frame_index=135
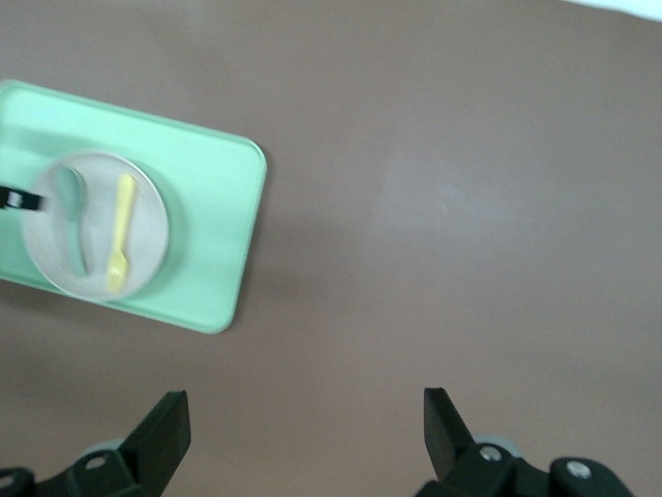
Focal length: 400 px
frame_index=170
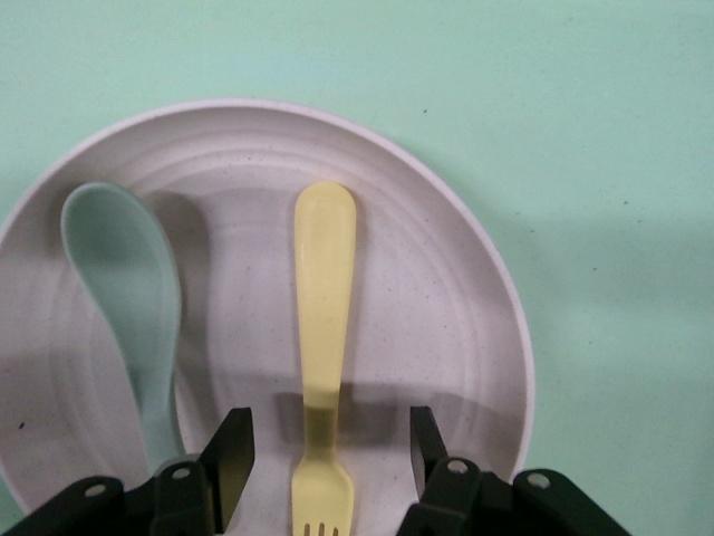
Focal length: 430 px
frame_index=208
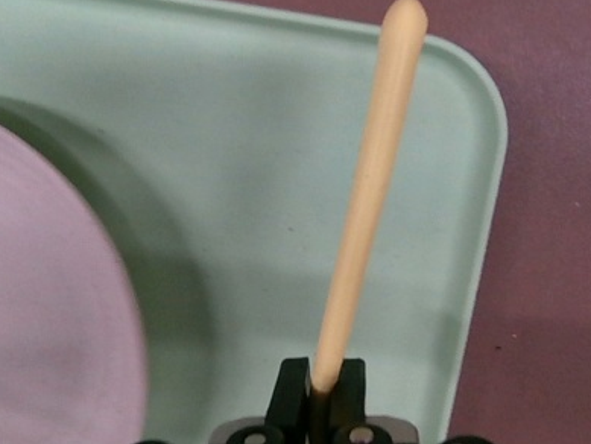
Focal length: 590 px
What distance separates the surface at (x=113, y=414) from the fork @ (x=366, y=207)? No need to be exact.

~173 mm

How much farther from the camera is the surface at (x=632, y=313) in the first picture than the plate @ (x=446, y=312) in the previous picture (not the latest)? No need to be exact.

357 mm

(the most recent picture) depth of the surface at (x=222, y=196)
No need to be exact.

~224 mm

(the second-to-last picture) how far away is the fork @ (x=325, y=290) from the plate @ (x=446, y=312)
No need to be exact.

~47 mm

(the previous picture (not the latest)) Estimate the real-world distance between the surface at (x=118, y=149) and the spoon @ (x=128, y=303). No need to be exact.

~53 mm

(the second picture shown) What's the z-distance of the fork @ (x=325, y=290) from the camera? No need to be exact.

~152 mm

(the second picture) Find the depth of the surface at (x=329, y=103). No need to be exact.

~154 mm

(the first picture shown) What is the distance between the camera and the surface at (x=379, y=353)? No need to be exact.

~544 mm

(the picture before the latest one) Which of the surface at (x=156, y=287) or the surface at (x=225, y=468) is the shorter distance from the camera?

the surface at (x=225, y=468)

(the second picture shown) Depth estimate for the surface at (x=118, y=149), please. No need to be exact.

~143 mm

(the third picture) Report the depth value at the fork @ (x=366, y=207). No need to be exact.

~120 mm

